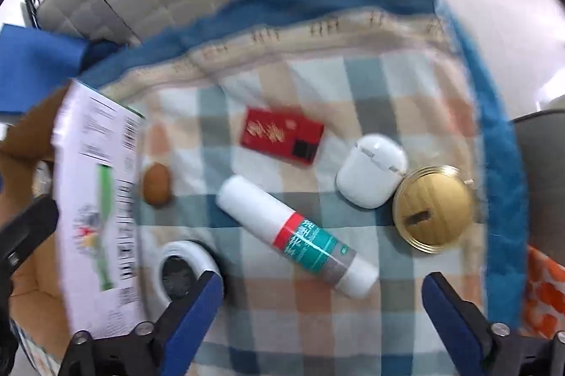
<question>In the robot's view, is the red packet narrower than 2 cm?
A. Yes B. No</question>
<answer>B.</answer>
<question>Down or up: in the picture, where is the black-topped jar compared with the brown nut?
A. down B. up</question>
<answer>A.</answer>
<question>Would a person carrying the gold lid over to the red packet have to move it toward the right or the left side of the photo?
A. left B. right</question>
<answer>A.</answer>
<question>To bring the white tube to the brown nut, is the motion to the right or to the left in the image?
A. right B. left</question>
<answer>B.</answer>
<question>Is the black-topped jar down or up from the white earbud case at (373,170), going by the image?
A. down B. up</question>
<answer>A.</answer>
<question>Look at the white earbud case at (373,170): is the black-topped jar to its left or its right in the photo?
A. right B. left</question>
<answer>B.</answer>
